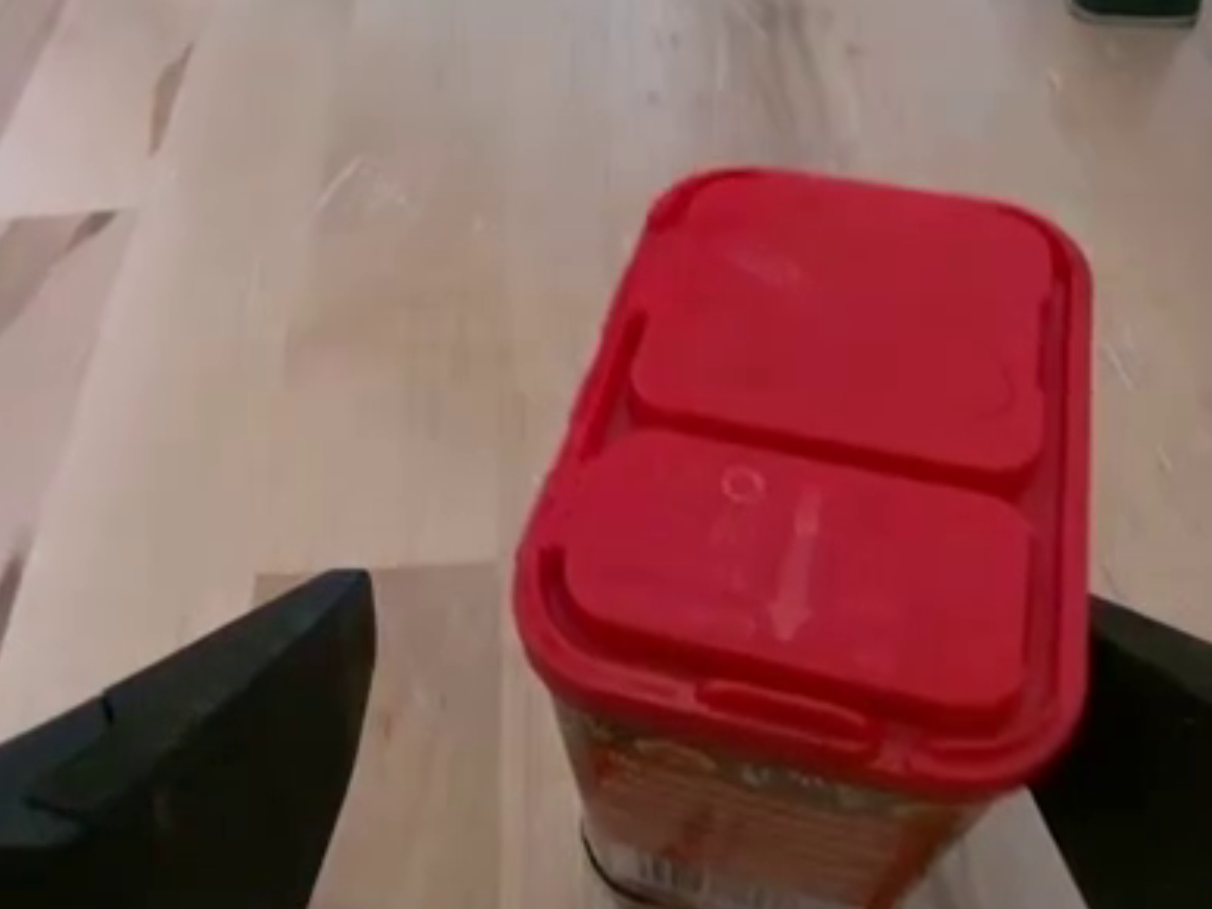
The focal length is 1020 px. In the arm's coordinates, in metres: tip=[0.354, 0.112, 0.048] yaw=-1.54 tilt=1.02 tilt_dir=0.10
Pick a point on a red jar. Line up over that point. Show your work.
Red jar: at (804, 529)
Spot straight below the gripper: (695, 630)
Offset right in the picture ~ 0.009 m
Offset up in the picture ~ -0.007 m (as if seen from straight overhead; perspective puts the point's pixel above the landing spot)
Picture right, in the arm's axes = (cos(yaw), sin(yaw)) = (cos(-1.54), sin(-1.54)) = (0.031, -1.000)
Picture up, in the arm's axes = (-sin(yaw), cos(yaw)) = (1.000, 0.031)
Move = offset right * picture right + offset up * picture up = 0.009 * (0.031, -1.000) + (-0.007) * (1.000, 0.031) = (-0.007, -0.009) m
Goal = tip + move = (0.354, 0.112) + (-0.007, -0.009) = (0.347, 0.103) m
Length of the move = sqrt((-0.007)**2 + (-0.009)**2) = 0.011 m
Lined up to begin with (within 0.02 m)? 0.011 < 0.02, so yes
